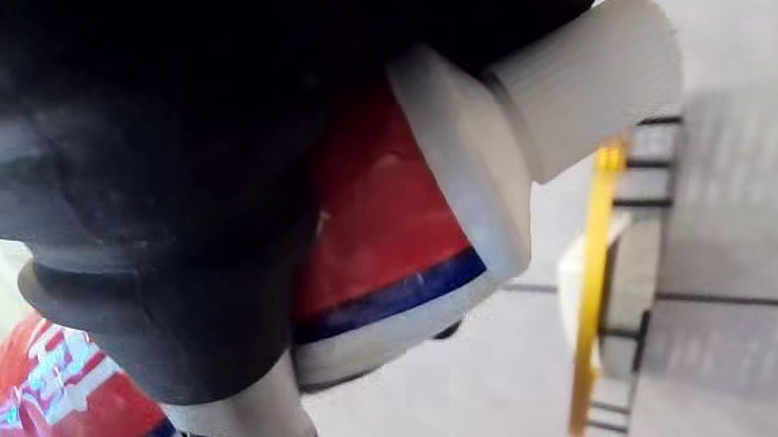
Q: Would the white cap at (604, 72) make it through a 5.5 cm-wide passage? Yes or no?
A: yes
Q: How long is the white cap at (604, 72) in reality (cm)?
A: 3.6
